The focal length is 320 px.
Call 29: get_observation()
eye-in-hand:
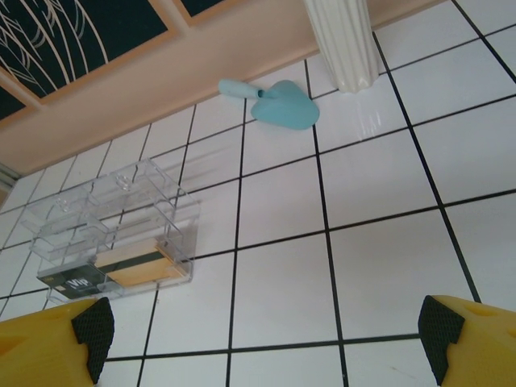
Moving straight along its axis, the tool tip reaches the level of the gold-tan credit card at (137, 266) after 8.0 in.
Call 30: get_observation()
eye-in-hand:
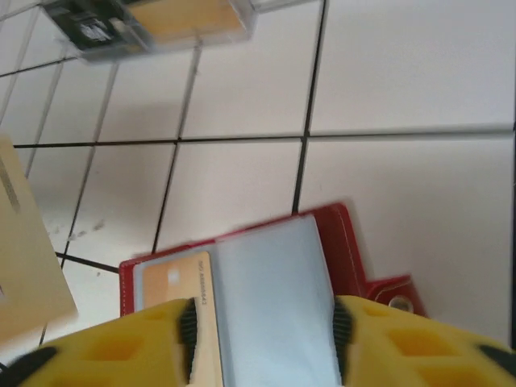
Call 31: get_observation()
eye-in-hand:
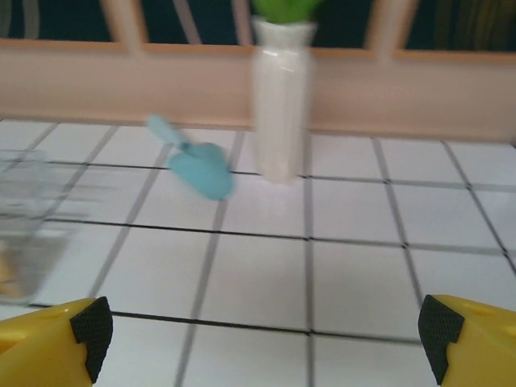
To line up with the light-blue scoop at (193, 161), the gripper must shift left.
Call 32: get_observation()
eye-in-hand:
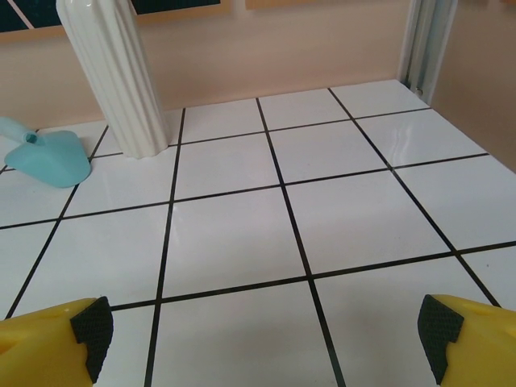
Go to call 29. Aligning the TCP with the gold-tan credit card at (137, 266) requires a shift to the left.
